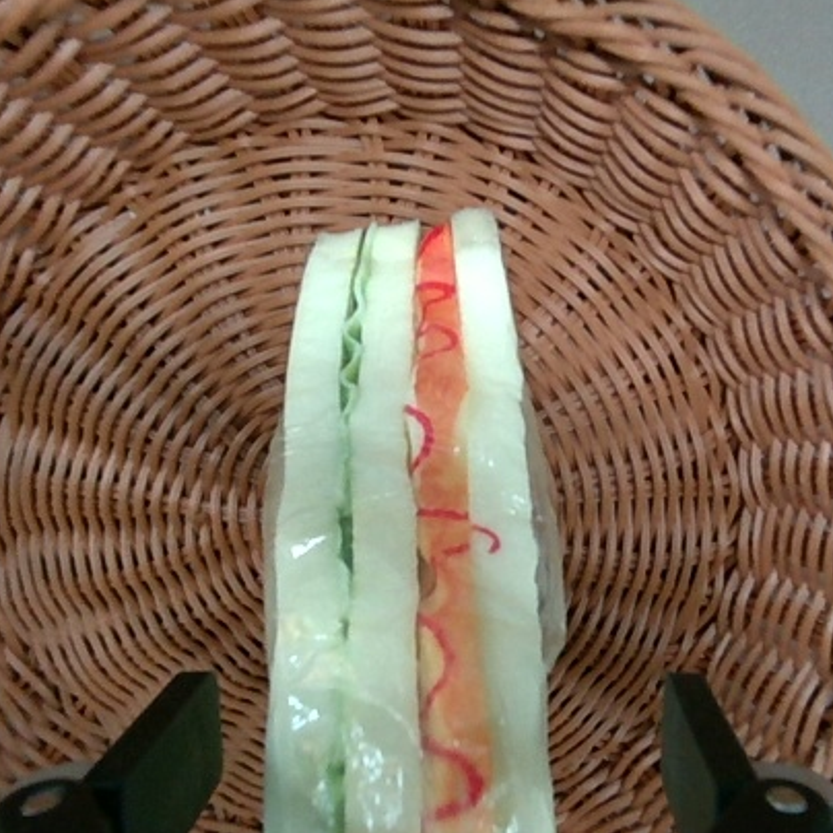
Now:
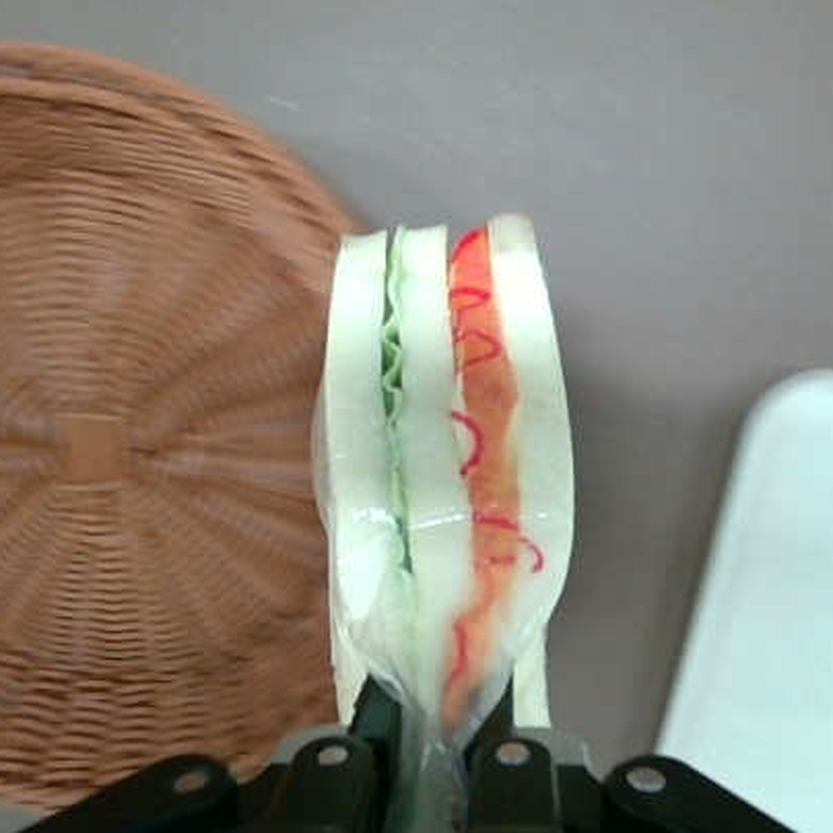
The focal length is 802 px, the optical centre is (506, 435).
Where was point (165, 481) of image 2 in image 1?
hidden
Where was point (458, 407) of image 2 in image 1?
moved
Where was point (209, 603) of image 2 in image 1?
hidden
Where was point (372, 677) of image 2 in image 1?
on the gripper
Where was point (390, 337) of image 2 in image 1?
moved
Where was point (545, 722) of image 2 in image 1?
moved
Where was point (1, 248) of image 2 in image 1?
[295, 204]
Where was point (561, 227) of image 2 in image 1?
out of view
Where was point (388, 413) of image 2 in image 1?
moved
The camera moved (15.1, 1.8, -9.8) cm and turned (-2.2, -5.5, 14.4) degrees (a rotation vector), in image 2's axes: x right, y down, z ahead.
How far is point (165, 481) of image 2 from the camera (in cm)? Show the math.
Match in image 1: hidden, so can't triangulate
Estimated depth ≈ 34.1 cm
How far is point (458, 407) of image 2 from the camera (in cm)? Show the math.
Match in image 1: it moved, so can't triangulate
Estimated depth ≈ 15.0 cm
